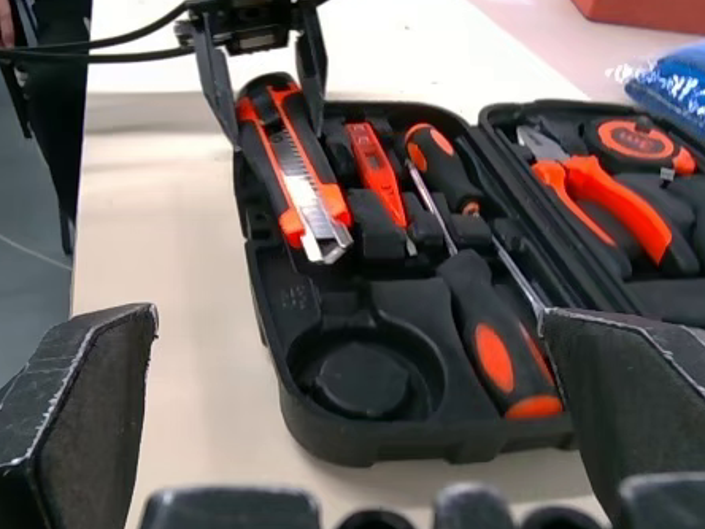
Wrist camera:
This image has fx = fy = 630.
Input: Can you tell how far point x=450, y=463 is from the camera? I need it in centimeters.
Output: 22.3
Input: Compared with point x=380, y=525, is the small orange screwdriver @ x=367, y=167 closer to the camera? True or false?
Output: False
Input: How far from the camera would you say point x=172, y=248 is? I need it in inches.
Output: 12.0
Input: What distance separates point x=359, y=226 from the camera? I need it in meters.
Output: 0.303
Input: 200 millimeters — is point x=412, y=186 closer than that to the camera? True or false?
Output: False
